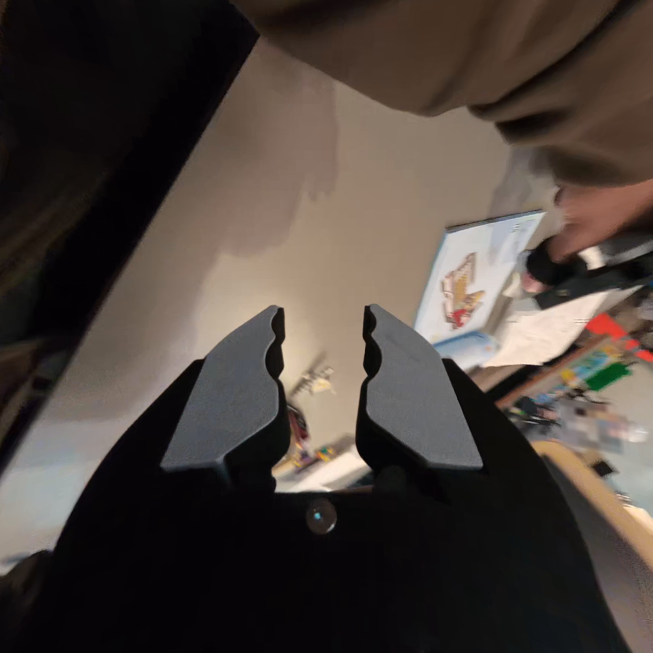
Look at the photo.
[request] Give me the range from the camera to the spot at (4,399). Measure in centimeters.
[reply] 18.3
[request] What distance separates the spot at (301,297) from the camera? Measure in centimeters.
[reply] 26.1
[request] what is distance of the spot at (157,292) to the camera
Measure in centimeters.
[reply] 20.6
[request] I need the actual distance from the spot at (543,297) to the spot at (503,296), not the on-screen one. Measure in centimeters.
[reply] 17.9
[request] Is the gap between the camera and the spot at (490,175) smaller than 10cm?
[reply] no
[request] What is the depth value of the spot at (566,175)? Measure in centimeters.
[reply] 17.5
